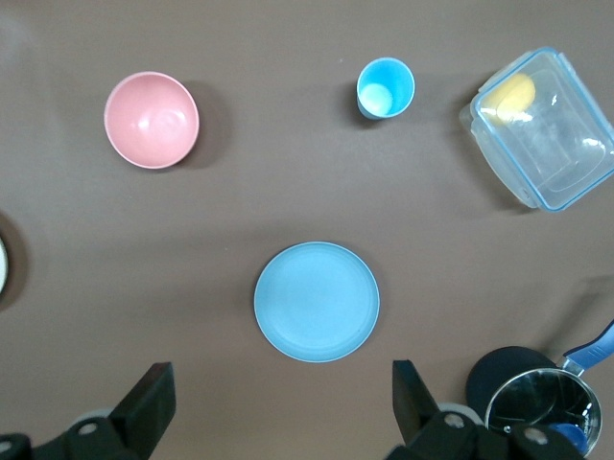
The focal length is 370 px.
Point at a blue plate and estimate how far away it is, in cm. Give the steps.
Pixel: (317, 301)
Endpoints: (253, 302), (380, 302)
Size in the image = 380 − 253 = 127 px
Physical size ≈ 20.7 cm
Distance = focal length × physical size ÷ size in the image = 370 × 20.7 ÷ 127 = 60.3 cm
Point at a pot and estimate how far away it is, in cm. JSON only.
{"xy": [536, 407], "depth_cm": 60.0}
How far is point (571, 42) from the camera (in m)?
0.559
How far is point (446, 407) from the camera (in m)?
0.620
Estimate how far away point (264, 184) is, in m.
0.594
